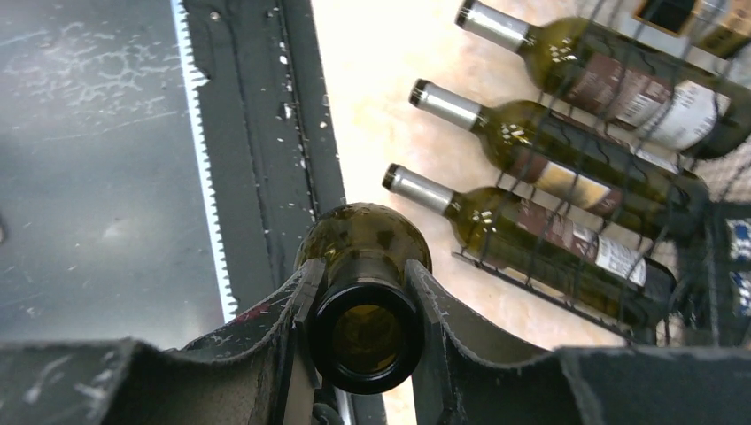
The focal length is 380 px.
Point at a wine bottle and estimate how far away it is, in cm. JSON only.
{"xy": [575, 53], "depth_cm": 35.6}
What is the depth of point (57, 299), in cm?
46.9
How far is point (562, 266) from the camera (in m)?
0.350
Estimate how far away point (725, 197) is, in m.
0.406
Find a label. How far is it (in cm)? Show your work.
Location: (686, 123)
Edges: (666, 102), (705, 136)
Span in the image = sqrt((705 - 666)^2 + (136 - 102)^2) = 52 px
Actual span: about 4.9 cm
Distance = focal length * actual span / span in the image = 380 * 4.9 / 52 = 35.8 cm
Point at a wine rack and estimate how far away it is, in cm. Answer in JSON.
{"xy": [708, 319], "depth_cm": 36.9}
